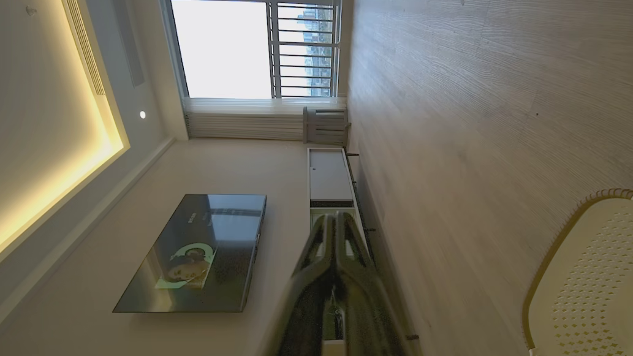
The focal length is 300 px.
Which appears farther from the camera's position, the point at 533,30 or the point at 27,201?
the point at 27,201

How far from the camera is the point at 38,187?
2.57 meters

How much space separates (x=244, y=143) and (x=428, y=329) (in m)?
3.21

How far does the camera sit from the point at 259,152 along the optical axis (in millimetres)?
3709

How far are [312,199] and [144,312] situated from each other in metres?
1.21

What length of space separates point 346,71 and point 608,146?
3.39m

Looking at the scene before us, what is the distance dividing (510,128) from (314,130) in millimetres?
3083

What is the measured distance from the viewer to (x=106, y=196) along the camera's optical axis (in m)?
3.11

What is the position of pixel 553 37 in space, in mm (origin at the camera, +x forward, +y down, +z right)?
(571, -285, 480)

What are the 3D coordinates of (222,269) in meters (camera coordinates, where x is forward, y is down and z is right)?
(2.029, 0.600, -0.617)

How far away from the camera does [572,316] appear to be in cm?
41.2

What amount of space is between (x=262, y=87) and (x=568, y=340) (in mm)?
4141

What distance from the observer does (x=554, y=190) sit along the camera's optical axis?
1.930 ft

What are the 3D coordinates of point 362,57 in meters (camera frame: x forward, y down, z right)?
(2.703, -1.096, 0.419)

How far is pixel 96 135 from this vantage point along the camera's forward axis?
125.63 inches

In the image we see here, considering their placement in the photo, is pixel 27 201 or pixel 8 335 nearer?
pixel 8 335

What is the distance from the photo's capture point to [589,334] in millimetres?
405

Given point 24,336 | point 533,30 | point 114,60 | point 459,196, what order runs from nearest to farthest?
point 533,30
point 459,196
point 24,336
point 114,60

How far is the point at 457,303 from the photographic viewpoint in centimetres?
102.9

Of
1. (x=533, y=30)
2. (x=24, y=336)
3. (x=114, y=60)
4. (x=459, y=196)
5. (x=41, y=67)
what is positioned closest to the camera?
(x=533, y=30)

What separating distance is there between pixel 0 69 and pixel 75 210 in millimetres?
1233

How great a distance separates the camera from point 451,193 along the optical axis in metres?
1.05

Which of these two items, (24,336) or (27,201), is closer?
(24,336)
